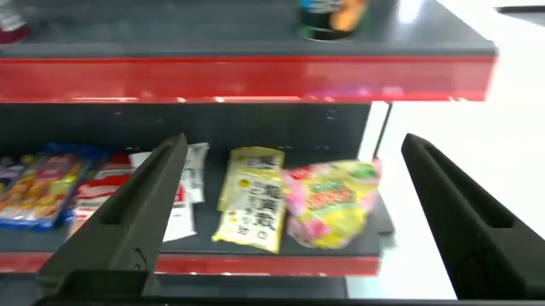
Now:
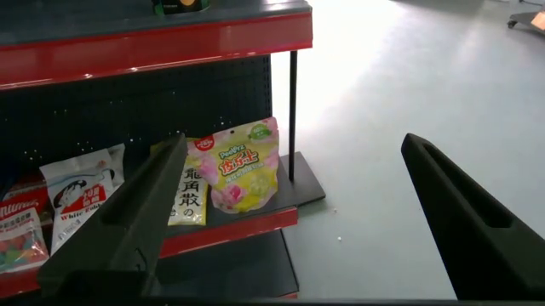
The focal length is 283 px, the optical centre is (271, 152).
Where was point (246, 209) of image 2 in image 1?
[323, 246]
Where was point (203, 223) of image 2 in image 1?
[275, 250]
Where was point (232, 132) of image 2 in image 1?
[333, 166]
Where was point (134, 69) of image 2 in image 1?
[266, 100]
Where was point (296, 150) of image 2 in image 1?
hidden
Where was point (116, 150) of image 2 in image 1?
[198, 148]
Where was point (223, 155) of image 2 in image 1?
[315, 187]
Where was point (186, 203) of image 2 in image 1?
[260, 224]
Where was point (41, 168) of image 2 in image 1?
[130, 156]
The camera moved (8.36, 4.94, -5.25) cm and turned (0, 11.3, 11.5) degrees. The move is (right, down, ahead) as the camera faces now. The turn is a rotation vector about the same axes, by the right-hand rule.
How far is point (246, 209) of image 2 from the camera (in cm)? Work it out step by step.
Match in image 1: (323, 246)
Lens distortion: small
With the camera's turn undone = (323, 246) rotated by (0, -11.3, -11.5) degrees = (284, 237)
Disparity in x = 284 − 246 = 38 px
Pixels from centre = 284 − 271 = 13 px
Depth = (focal length × move right − pixels from centre × move ahead) / disparity = (283 × 8.36 − 13 × (-5.25)) / 38 = (2365.88 − (-68.25)) / 38 = 2434.13 / 38 = 64.1 cm
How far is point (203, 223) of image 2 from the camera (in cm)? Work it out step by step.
Match in image 1: (275, 250)
Lens distortion: small
With the camera's turn undone = (275, 250) rotated by (0, -11.3, -11.5) degrees = (239, 254)
Disparity in x = 239 − 203 = 36 px
Pixels from centre = 239 − 271 = -32 px
Depth = (focal length × move right − pixels from centre × move ahead) / disparity = (283 × 8.36 − (-32) × (-5.25)) / 36 = (2365.88 − 168) / 36 = 2197.88 / 36 = 61.1 cm
